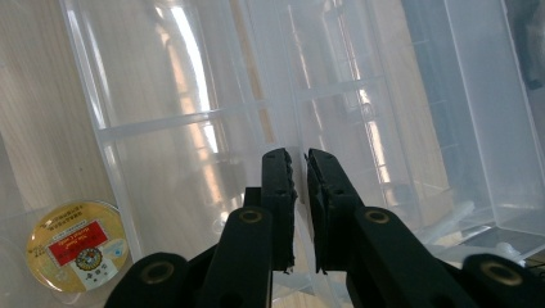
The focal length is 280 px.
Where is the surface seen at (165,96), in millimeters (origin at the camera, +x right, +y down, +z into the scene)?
(-102, -55, 267)

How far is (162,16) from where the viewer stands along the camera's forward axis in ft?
0.880

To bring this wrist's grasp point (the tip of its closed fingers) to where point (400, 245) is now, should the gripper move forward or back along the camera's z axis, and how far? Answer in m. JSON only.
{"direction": "back", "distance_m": 0.050}

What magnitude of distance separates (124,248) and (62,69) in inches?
6.35

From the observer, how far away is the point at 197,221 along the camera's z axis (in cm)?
26.3

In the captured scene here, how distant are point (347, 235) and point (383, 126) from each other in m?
0.274

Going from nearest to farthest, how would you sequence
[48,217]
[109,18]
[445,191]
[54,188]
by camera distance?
[48,217] → [54,188] → [109,18] → [445,191]

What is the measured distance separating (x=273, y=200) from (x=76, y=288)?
0.723 ft

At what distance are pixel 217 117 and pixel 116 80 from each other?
97 millimetres

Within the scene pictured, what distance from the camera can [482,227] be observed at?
334 mm

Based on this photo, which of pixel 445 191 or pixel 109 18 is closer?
pixel 109 18

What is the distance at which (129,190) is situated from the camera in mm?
250

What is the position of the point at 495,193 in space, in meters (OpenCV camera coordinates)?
(0.281, 0.048, 0.346)

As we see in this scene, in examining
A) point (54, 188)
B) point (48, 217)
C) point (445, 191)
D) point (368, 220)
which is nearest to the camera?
point (368, 220)

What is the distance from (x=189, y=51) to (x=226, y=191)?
14.4 centimetres

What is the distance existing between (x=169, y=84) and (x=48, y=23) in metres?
0.106

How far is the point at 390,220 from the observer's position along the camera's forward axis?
7.1cm

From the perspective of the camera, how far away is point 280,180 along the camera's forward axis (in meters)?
0.088

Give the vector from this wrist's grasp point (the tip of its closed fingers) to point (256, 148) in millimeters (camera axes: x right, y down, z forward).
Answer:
(-24, -15, 173)

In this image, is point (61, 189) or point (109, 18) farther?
point (109, 18)

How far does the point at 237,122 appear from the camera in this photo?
0.927 feet

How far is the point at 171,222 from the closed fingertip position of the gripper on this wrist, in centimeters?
18.4

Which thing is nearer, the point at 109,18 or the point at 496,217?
the point at 109,18

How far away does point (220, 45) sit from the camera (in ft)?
0.929

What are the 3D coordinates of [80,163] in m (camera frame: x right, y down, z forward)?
(-0.164, 0.008, 0.238)

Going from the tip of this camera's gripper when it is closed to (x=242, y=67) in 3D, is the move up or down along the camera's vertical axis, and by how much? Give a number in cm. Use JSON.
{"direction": "up", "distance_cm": 9.8}

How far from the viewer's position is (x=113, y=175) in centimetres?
24.7
